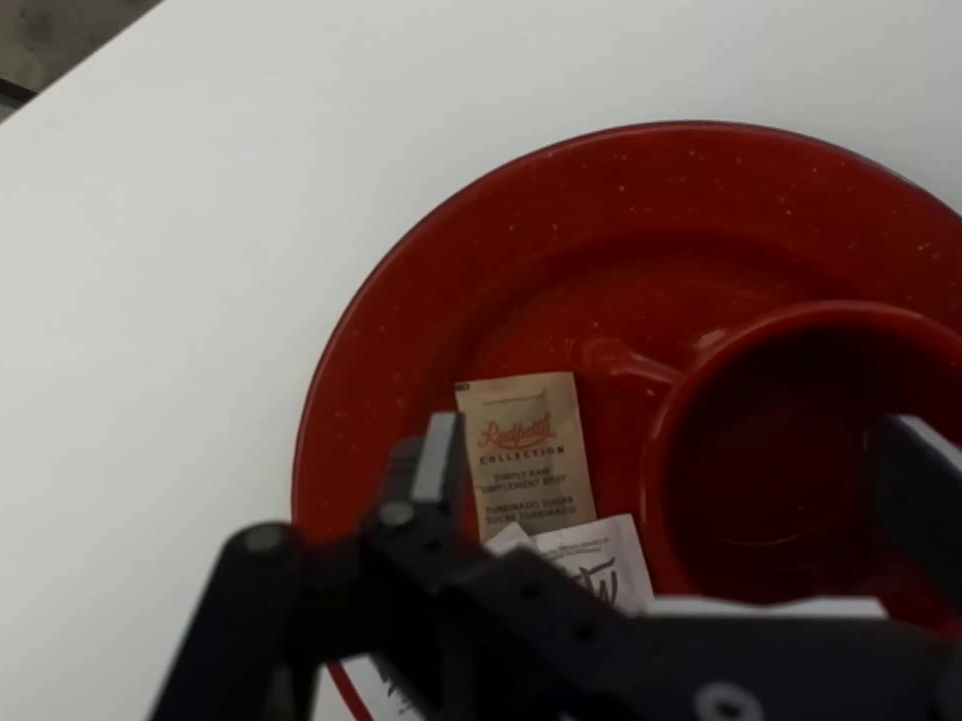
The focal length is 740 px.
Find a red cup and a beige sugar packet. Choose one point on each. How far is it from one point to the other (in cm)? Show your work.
Red cup: at (758, 529), depth ≈ 25.8 cm
Beige sugar packet: at (526, 449), depth ≈ 26.3 cm
Offset across the image ≈ 8.6 cm
Depth offset = 26.3 - 25.8 = 0.5 cm
Total distance = √(offset across the image² + depth offset²) = √(8.6² + 0.5²) = 8.6 cm
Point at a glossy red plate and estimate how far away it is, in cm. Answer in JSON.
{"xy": [650, 231], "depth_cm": 24.5}
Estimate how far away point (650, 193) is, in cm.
24.0
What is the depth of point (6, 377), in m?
0.292
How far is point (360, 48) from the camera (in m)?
0.267
